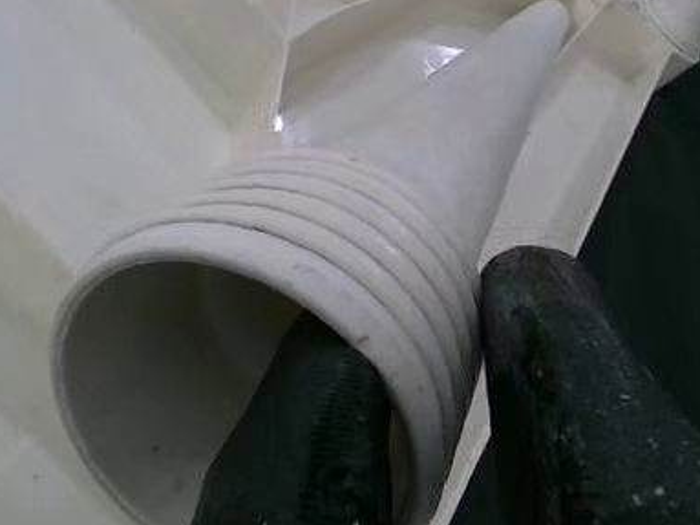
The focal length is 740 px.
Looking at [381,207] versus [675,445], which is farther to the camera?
[381,207]

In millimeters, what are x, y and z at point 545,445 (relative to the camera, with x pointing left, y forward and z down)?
(-17, 64, 15)

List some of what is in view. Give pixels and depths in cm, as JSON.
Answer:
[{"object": "loose white leg", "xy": [388, 238], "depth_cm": 8.1}]

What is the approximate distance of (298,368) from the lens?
0.07 metres

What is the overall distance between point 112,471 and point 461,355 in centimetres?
4.3

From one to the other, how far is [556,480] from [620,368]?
0.046 feet

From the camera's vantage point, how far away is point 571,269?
0.287 ft

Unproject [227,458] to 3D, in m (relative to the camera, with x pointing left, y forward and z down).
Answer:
(0.011, 0.066, 0.017)

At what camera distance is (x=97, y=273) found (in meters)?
0.07

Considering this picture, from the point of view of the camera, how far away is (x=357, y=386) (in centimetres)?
6.8

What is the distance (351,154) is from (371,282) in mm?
27

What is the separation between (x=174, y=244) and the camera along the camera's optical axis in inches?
2.88

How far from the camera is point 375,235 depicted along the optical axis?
0.08 meters

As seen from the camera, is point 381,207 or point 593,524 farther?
point 381,207

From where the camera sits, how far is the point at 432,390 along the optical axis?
0.07 meters

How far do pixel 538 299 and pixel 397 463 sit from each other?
0.02 m

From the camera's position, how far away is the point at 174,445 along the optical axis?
0.09m

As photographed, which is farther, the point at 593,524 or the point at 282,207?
the point at 282,207
